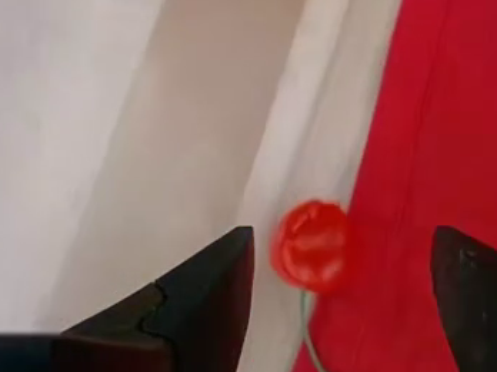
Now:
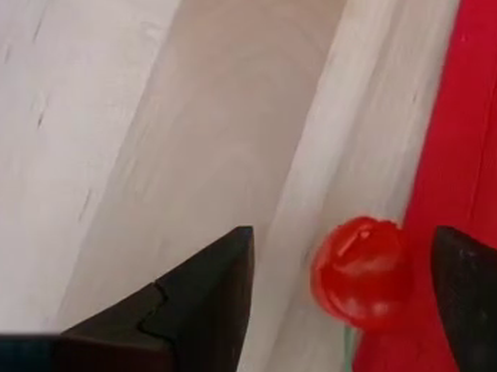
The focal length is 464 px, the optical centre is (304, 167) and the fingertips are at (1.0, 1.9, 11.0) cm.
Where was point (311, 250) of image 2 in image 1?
[270, 230]
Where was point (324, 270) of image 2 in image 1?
[281, 245]
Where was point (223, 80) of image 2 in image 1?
[194, 90]
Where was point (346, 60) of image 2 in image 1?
[300, 71]
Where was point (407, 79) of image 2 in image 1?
[352, 87]
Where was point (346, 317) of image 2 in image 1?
[299, 282]
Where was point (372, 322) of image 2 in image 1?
[321, 287]
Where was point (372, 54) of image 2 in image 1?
[321, 67]
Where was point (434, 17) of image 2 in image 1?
[375, 33]
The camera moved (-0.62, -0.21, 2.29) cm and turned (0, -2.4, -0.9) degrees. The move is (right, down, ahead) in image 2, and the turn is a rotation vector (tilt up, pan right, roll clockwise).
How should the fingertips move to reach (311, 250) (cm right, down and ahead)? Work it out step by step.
Match in image 1: (270, 230)
Lens distortion: small
Without the rotation = (270, 230) rotated by (0, 2.4, 0.9) degrees = (289, 229)
Disparity in x = 289 − 311 = -22 px
Pixels from centre = 289 − 304 = -15 px
Depth = (focal length × move right − pixels from centre × move ahead) / disparity = (464 × (-0.62) − (-15) × 2.29) / (-22) = (-287.68 − (-34.35)) / (-22) = -253.33 / (-22) = 11.5 cm
Right of the camera = (x − centre x) × depth / focal length = (311 − 304) × 11.5 / 464 = 0.2 cm
Down from the camera = (y − centre y) × depth / focal length = (250 − 167) × 11.5 / 464 = 2.1 cm
Offset = (right, down, depth) − fingertips = (0.2, 2.1, 11.5) − (1.0, 1.9, 11.0) = (-0.8, 0.2, 0.5) cm
Between the fingers? yes
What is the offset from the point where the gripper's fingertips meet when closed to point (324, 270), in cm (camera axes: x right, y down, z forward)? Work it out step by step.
Match in image 1: (281, 245)
Lens distortion: small
Without the rotation = (281, 245) rotated by (0, 2.4, 0.9) degrees = (299, 245)
Disparity in x = 299 − 324 = -25 px
Pixels from centre = 299 − 304 = -5 px
Depth = (focal length × move right − pixels from centre × move ahead) / disparity = (464 × (-0.62) − (-5) × 2.29) / (-25) = (-287.68 − (-11.45)) / (-25) = -276.23 / (-25) = 11.0 cm
Right of the camera = (x − centre x) × depth / focal length = (324 − 304) × 11.0 / 464 = 0.5 cm
Down from the camera = (y − centre y) × depth / focal length = (270 − 167) × 11.0 / 464 = 2.4 cm
Offset = (right, down, depth) − fingertips = (0.5, 2.4, 11.0) − (1.0, 1.9, 11.0) = (-0.5, 0.5, 0.0) cm
Between the fingers? yes
